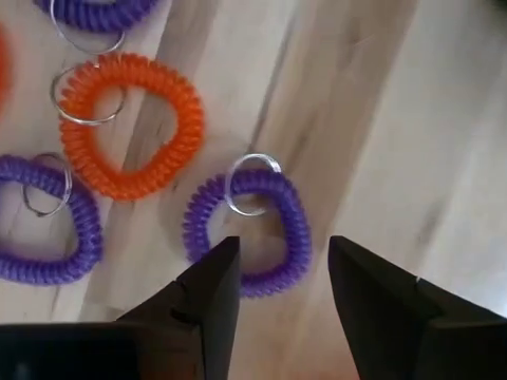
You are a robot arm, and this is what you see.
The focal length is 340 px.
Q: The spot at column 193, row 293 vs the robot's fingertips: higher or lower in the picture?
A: lower
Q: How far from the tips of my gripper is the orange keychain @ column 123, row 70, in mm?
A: 85
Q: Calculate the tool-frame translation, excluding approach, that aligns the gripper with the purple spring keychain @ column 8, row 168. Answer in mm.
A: 100 to the left and 20 up
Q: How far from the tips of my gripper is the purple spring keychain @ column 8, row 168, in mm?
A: 104
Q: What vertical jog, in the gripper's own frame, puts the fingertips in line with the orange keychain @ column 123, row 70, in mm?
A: 53 up
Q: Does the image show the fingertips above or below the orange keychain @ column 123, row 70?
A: below
